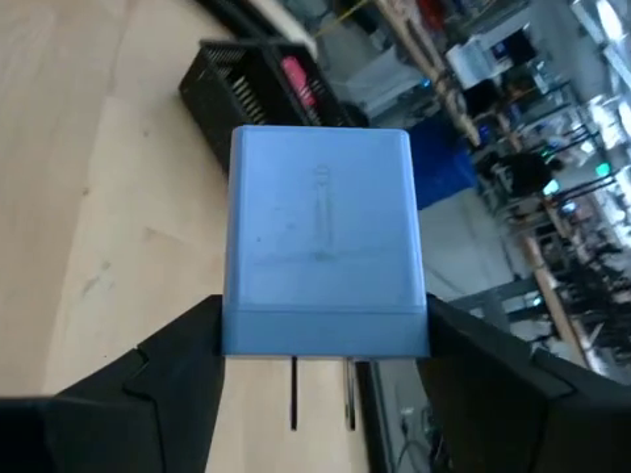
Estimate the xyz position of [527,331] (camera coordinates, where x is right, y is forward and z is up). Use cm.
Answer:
(139.2, 292.4, -63.2)

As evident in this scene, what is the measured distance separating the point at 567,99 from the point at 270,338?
222.26 inches

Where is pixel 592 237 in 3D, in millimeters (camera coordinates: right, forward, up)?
(2829, 4613, -9)

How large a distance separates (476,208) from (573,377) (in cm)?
558.9

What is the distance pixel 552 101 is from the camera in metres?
4.878

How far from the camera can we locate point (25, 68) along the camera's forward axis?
25.6 centimetres

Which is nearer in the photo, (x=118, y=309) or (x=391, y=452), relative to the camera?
(x=118, y=309)

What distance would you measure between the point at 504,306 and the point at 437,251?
118.0 centimetres

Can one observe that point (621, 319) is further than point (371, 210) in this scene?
Yes

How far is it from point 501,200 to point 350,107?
16.344 feet

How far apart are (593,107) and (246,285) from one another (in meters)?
5.605

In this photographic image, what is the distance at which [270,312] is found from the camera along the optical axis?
8.9 centimetres

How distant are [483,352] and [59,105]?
29.6 cm

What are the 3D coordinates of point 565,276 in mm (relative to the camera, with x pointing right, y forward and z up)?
(1505, 2699, -244)

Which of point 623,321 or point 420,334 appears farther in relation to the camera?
point 623,321

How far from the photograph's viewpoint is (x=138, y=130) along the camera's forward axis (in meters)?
0.318

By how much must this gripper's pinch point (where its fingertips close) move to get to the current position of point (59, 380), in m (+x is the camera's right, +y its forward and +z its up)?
(-0.131, 0.094, -0.054)

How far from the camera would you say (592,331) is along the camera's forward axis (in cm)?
242.8

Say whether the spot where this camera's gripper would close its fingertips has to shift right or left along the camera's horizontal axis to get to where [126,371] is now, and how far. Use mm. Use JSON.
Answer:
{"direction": "left", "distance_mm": 29}

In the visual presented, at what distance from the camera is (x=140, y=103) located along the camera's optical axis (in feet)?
1.085

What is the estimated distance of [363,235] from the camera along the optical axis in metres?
0.097

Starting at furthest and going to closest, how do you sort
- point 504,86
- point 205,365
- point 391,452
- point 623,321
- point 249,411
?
1. point 504,86
2. point 623,321
3. point 391,452
4. point 249,411
5. point 205,365

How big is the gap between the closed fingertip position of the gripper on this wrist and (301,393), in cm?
26.9

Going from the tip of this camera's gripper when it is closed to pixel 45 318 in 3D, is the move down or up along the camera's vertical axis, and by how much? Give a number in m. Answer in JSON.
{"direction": "down", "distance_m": 0.024}

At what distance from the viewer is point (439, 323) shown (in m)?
0.091

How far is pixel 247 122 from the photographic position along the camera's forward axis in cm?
36.1

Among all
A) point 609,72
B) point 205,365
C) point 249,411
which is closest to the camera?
point 205,365
